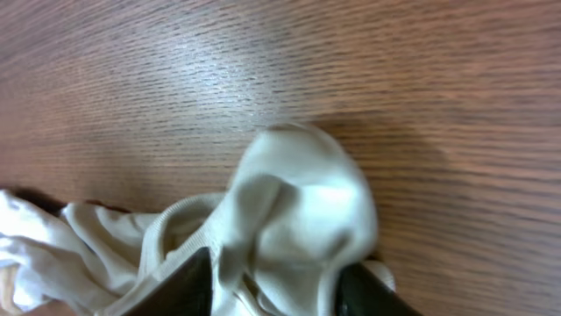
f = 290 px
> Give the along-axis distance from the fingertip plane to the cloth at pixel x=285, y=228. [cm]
0.8 centimeters
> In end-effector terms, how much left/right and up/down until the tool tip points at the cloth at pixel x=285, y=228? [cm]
Right: 0.3 centimeters; up: 0.7 centimeters
